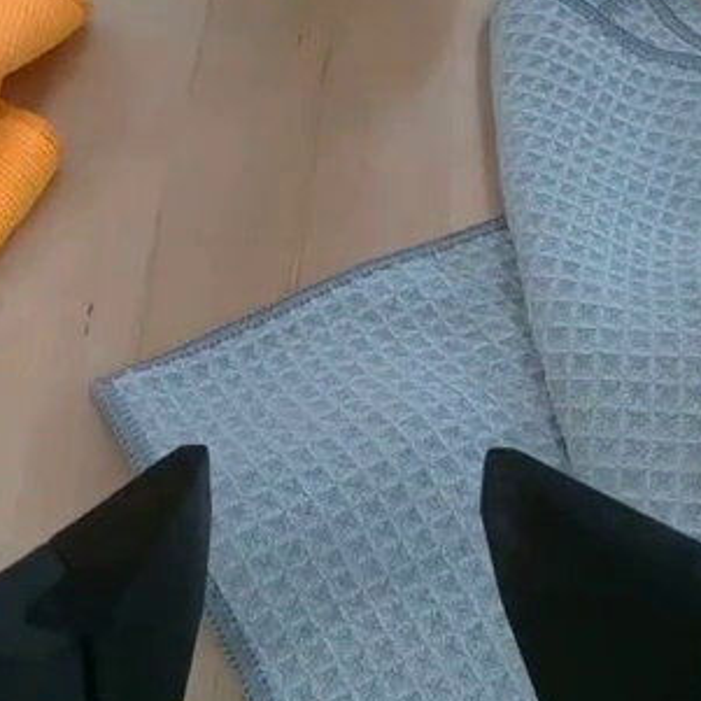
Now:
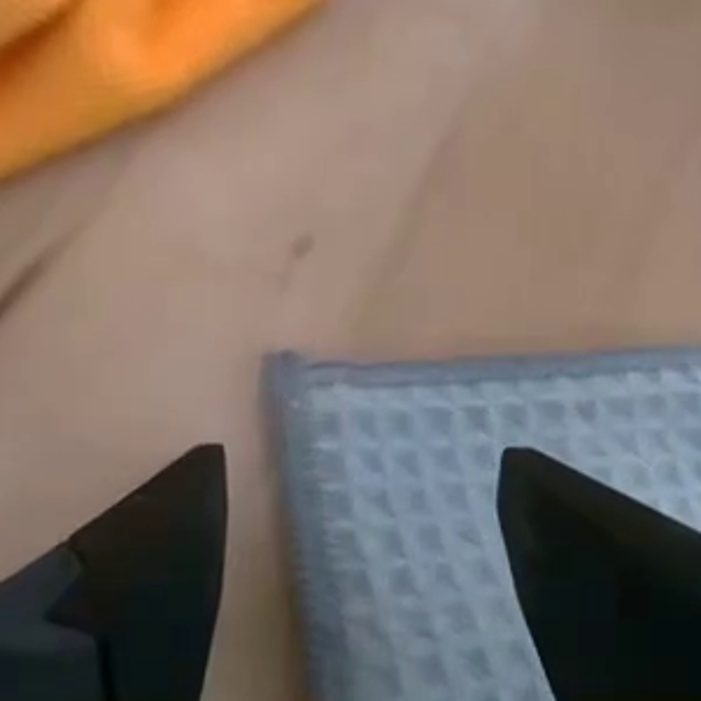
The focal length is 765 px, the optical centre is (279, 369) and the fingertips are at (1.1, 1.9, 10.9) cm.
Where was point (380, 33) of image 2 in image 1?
[97, 175]
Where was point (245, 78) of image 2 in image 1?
[27, 234]
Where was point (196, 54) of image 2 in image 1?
out of view
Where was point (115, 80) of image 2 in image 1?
out of view
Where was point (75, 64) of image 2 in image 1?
out of view
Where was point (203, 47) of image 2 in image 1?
out of view
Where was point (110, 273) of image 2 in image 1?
out of view
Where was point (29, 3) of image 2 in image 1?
out of view
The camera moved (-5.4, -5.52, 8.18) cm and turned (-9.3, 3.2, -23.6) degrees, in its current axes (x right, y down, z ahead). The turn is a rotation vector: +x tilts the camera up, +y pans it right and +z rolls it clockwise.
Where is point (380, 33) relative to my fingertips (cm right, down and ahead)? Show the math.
In image 1: (97, 175)
Lens distortion: small
With the camera's turn undone = (97, 175) rotated by (9.3, -3.2, 23.6) degrees = (166, -36)
Parallax in x = 166 - 380 = -214 px
Pixels from centre = 166 - 279 = -113 px
Depth = (focal length * move right - pixels from centre * move ahead) / parallax = (765 * (-5.4) - (-113) * 8.18) / (-214) = (-4131 - (-924.34)) / (-214) = -3206.66 / (-214) = 15.0 cm
Right of the camera = (x - centre x) * depth / focal length = (380 - 279) * 15.0 / 765 = 2.0 cm
Down from the camera = (y - centre y) * depth / focal length = (33 - 369) * 15.0 / 765 = -6.6 cm
Offset = (right, down, depth) - fingertips = (2.0, -6.6, 15.0) - (1.1, 1.9, 10.9) = (0.9, -8.5, 4.1) cm
If I closed now, would that point be between the fingertips? no
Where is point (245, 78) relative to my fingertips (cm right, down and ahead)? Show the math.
In image 1: (27, 234)
Lens distortion: small
With the camera's turn undone = (27, 234) rotated by (9.3, -3.2, 23.6) degrees = (72, -7)
Parallax in x = 72 - 245 = -173 px
Pixels from centre = 72 - 279 = -207 px
Depth = (focal length * move right - pixels from centre * move ahead) / parallax = (765 * (-5.4) - (-207) * 8.18) / (-173) = (-4131 - (-1693.26)) / (-173) = -2437.74 / (-173) = 14.1 cm
Right of the camera = (x - centre x) * depth / focal length = (245 - 279) * 14.1 / 765 = -0.6 cm
Down from the camera = (y - centre y) * depth / focal length = (78 - 369) * 14.1 / 765 = -5.4 cm
Offset = (right, down, depth) - fingertips = (-0.6, -5.4, 14.1) - (1.1, 1.9, 10.9) = (-1.7, -7.3, 3.2) cm
If I closed now, would that point be between the fingertips? no
